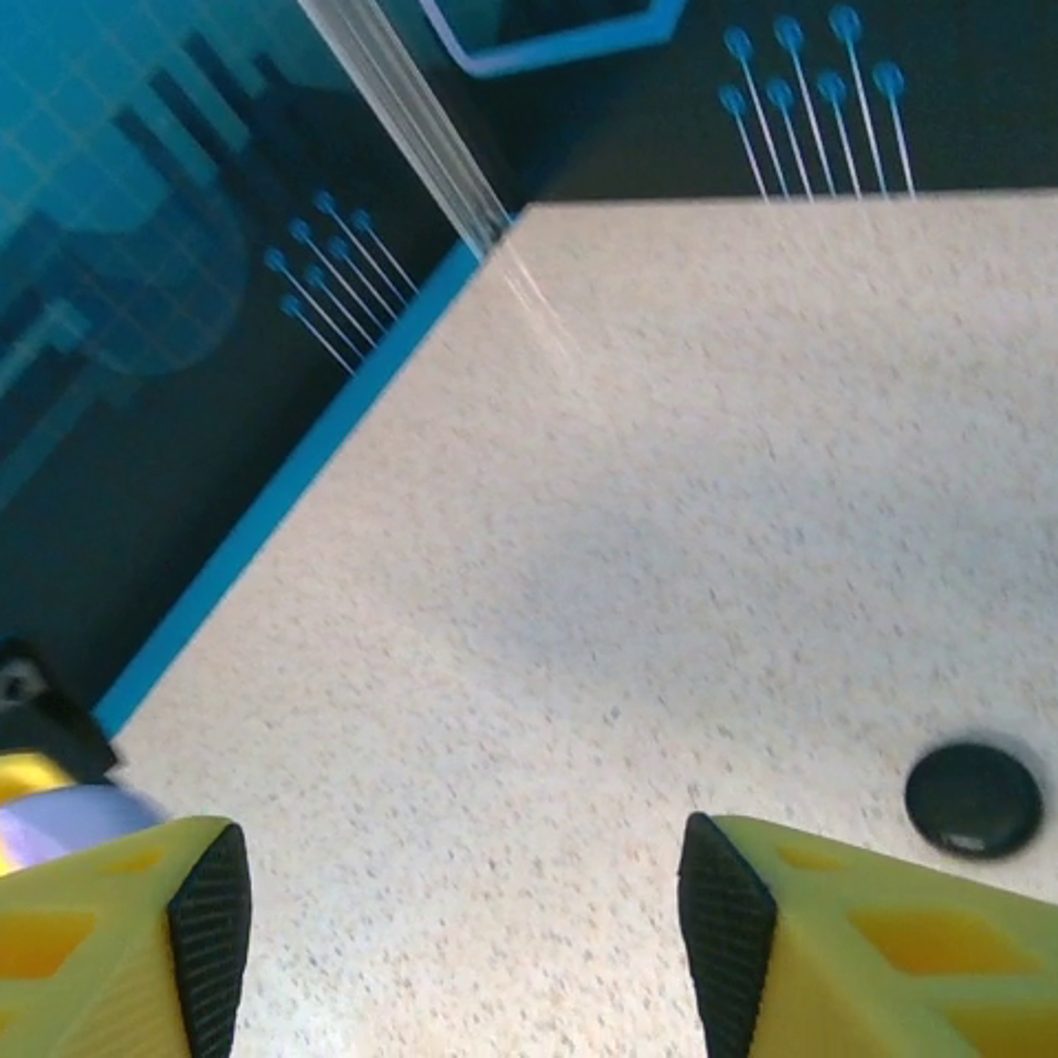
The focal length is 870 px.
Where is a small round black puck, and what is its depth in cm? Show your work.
Location: (973, 799)
Edges: (975, 743), (975, 858)
Span in pixels = 858 − 743 = 115 px
Physical span ≈ 4.6 cm
Distance = focal length × physical span ÷ span in pixels = 870 × 4.6 ÷ 115 = 34.8 cm
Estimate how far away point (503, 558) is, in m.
0.591
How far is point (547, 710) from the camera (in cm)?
50.1
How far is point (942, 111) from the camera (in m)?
0.518
